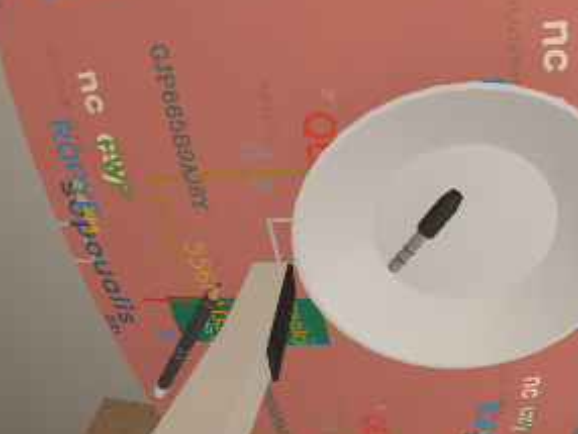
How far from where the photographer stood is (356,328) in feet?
0.914

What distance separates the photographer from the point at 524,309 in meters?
0.264

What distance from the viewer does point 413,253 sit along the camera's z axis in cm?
25.6

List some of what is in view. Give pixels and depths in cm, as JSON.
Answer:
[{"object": "pencil", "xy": [188, 340], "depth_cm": 33.5}, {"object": "plug", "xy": [429, 227], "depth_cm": 24.3}, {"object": "plate", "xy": [500, 241], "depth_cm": 25.1}]

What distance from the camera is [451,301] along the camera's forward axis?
0.278 metres

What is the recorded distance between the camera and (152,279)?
324 mm

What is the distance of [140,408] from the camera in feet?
6.348
